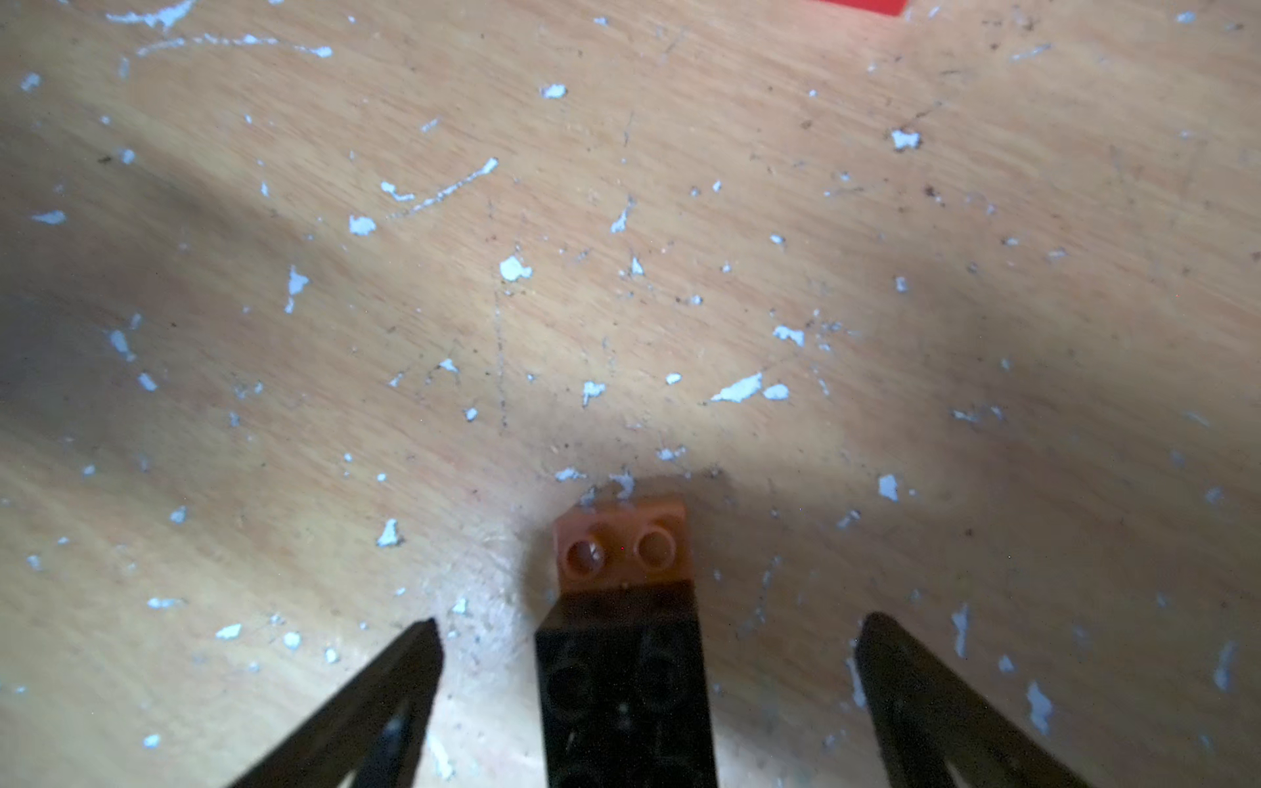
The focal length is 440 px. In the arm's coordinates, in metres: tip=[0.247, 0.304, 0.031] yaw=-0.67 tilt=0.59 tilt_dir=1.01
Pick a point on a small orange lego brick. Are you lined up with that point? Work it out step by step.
Small orange lego brick: pixel (624, 546)
Going straight down, the gripper lands at: (638, 642)
Gap right in the image ≈ -0.004 m
Gap up in the image ≈ 0.017 m
Image right, in the arm's axes = (cos(yaw), sin(yaw)) = (cos(-0.67), sin(-0.67)) = (0.784, -0.621)
Image up, in the arm's axes = (-sin(yaw), cos(yaw)) = (0.621, 0.784)
Move = gap right * image right + gap up * image up = -0.004 * (0.784, -0.621) + 0.017 * (0.621, 0.784) = (0.007, 0.016) m
Goal = tip + move = (0.247, 0.304) + (0.007, 0.016) = (0.254, 0.320) m
Distance to move = sqrt(0.007^2 + 0.016^2) = 0.017 m
Lined up (within 0.02 m)? 0.017 < 0.02, so yes
